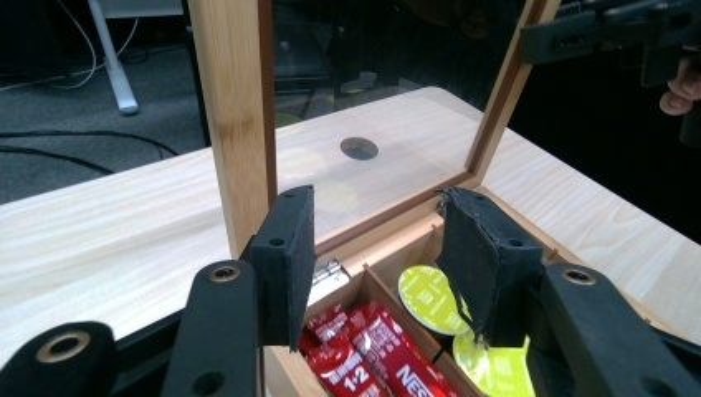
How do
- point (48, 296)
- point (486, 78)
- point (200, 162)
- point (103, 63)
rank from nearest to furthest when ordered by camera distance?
point (486, 78), point (48, 296), point (200, 162), point (103, 63)

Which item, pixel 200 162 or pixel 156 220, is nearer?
pixel 156 220

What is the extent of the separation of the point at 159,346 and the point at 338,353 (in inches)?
5.76

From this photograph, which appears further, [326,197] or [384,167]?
[384,167]

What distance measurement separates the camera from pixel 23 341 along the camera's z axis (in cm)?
24.7

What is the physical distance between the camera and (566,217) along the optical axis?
1.382 ft

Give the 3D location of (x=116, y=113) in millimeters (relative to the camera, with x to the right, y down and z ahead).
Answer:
(-976, -356, 1486)

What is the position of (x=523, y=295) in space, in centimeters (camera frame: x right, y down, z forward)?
(3.6, 2.0, 7.4)

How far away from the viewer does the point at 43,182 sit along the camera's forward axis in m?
1.17

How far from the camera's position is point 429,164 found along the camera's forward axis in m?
0.27

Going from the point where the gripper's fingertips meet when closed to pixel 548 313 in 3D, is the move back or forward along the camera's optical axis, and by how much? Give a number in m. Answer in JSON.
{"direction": "back", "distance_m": 0.050}

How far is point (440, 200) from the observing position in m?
0.29

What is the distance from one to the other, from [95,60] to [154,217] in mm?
1700

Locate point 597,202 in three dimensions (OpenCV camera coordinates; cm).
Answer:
(31.2, 0.5, 45.0)

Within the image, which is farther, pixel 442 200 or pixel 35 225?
pixel 35 225

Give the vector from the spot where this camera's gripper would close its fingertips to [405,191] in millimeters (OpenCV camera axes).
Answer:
(31, -13, 151)

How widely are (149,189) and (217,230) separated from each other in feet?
0.30

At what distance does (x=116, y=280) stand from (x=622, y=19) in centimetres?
38.8

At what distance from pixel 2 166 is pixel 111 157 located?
312mm

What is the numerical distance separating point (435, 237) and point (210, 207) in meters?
0.22

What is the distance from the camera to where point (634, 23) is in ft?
0.63

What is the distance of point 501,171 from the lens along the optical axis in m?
0.47

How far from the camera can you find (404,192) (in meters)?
0.27

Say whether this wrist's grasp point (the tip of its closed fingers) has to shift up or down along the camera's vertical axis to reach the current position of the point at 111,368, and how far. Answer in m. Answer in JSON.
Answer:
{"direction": "down", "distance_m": 0.020}

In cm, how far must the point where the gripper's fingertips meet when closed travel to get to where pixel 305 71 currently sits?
8.2

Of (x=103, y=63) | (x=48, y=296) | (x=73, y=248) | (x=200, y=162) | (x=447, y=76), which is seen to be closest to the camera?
(x=447, y=76)

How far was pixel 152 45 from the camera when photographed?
1954mm
